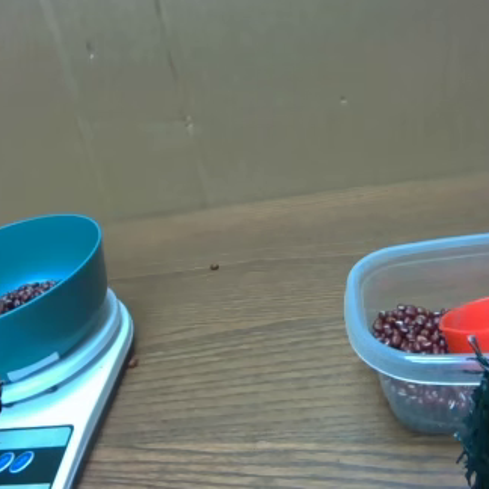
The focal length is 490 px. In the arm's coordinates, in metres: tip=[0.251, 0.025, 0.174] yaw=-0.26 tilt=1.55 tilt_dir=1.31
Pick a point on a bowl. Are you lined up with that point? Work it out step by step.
Bowl: at (43, 248)
Spot straight below the gripper: below the picture
Error right in the picture ≈ -0.210 m
Error up in the picture ≈ 0.322 m
Picture right, in the arm's axes = (cos(yaw), sin(yaw)) = (cos(-0.26), sin(-0.26)) = (0.966, -0.257)
Picture up, in the arm's axes = (-sin(yaw), cos(yaw)) = (0.257, 0.966)
Move = error right · picture right + error up · picture up = -0.210 · (0.966, -0.257) + 0.322 · (0.257, 0.966) = (-0.120, 0.365) m
Target = tip + move = (0.251, 0.025) + (-0.120, 0.365) = (0.131, 0.390) m
Distance to move = √((-0.120)² + 0.365²) = 0.384 m
Lined up (within 0.02 m)? 0.384 ≥ 0.02, so no
